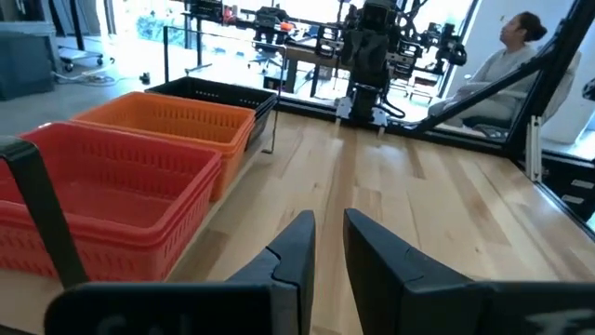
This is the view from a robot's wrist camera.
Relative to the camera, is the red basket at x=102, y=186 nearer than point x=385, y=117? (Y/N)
Y
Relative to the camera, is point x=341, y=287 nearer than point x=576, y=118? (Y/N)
Y
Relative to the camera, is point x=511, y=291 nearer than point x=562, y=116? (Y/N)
Y
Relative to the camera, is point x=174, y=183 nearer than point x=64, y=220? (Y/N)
N
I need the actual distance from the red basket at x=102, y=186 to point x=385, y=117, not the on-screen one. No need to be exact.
The vector from the red basket at x=102, y=186 to point x=385, y=117 has a length of 25 in.
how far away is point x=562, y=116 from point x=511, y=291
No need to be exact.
From point x=511, y=291 to point x=562, y=116 it is 167 in.
